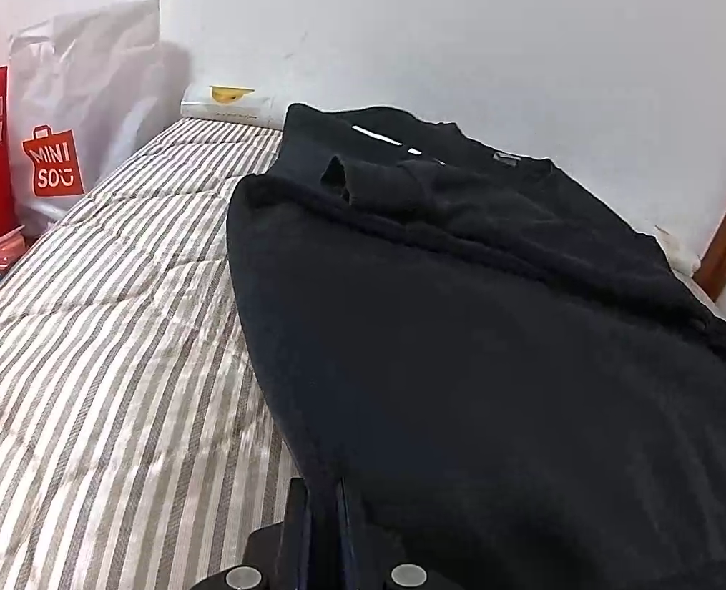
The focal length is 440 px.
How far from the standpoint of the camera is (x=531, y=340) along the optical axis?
20.3 centimetres

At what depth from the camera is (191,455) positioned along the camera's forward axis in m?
0.14

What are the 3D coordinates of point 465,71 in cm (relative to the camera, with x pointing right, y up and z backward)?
(14.8, 32.0, -55.7)

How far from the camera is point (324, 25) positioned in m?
0.51

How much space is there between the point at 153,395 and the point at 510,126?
0.61m

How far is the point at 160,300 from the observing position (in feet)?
0.69

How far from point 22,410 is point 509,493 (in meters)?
0.19

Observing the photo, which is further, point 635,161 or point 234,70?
point 635,161

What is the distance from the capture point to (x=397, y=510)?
11.8 centimetres

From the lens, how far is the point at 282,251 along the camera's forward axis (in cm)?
20.8

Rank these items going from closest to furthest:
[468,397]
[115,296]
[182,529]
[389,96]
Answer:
1. [182,529]
2. [468,397]
3. [115,296]
4. [389,96]

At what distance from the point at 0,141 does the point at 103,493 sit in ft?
1.79

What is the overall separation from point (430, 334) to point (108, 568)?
152 mm

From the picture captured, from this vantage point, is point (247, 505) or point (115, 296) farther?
point (115, 296)

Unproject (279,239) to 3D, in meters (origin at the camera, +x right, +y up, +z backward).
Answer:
(-0.041, 0.028, -0.217)

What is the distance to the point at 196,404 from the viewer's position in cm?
16.2

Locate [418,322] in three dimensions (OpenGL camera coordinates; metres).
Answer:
(0.024, -0.012, -0.192)

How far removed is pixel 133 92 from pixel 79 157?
0.10m

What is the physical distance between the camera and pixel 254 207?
0.24 m

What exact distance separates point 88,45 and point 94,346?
43.2 centimetres

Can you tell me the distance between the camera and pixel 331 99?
22.44 inches

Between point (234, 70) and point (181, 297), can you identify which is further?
point (234, 70)

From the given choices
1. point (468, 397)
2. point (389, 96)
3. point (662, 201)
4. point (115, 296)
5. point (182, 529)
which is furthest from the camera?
point (662, 201)
